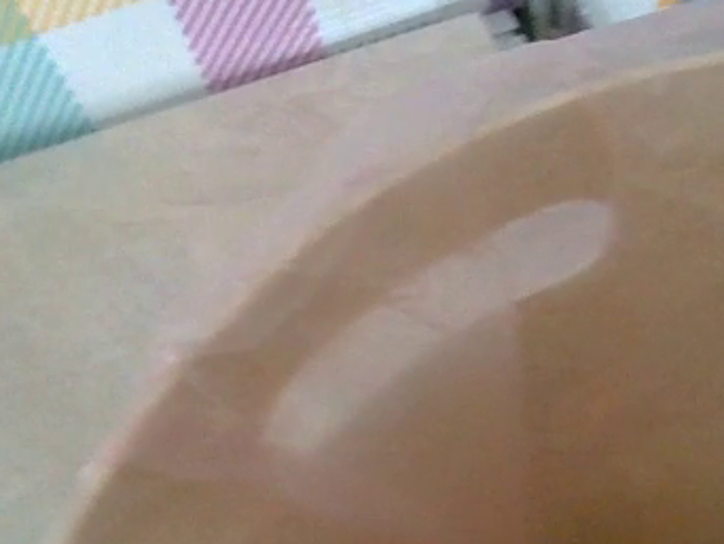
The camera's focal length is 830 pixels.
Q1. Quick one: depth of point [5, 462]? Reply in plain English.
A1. Around 46.8 centimeters.

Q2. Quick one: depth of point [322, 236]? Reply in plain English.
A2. Around 13.8 centimeters.

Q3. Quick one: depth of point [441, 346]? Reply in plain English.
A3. Around 16.9 centimeters.

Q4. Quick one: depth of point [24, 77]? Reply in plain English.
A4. Around 56.8 centimeters.

